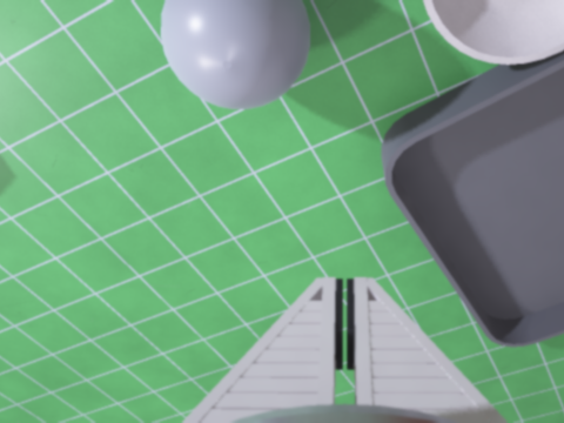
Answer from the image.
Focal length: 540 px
Looking at the image, is the ball situated on the gripper's left or right? Left.
Looking at the image, is the spot at pixel (317, 239) situated on the gripper's left or right? Left.
Looking at the image, is the spot at pixel (58, 161) situated on the gripper's left or right? Left.
Looking at the image, is the spot at pixel (54, 239) situated on the gripper's left or right? Left.
What distance along the pointing axis separates the jaws from the ball? Approximately 0.082 metres.
How far ahead of the fingertips, in the direction they point, is the spot at pixel (54, 239)? Approximately 0.130 metres.
how much further does the gripper need to advance to be level with the spot at pixel (58, 161) Approximately 0.132 metres.
